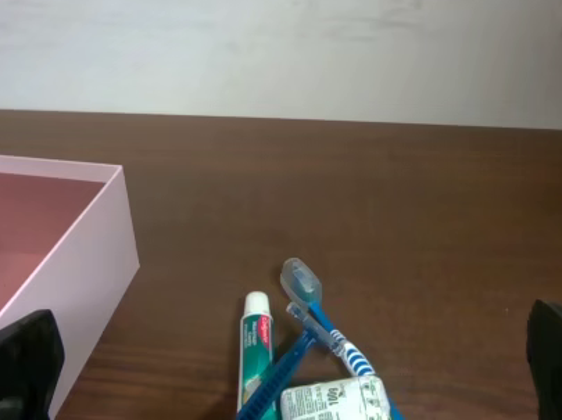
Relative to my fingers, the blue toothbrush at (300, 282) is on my right.
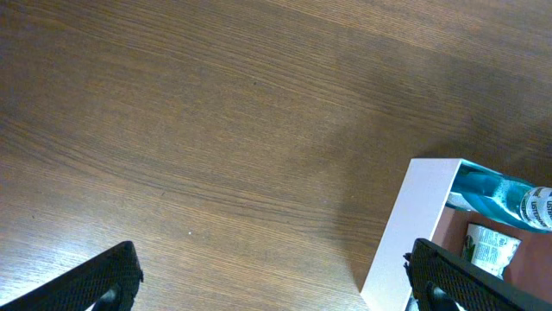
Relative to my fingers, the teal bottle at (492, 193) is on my right.
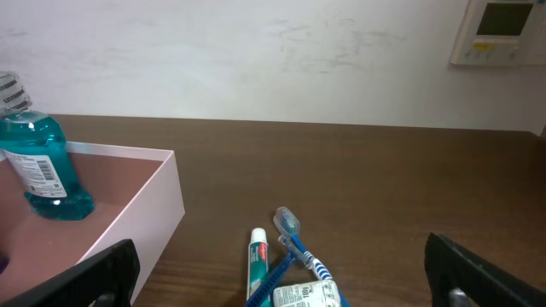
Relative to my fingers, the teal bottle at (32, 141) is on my left.
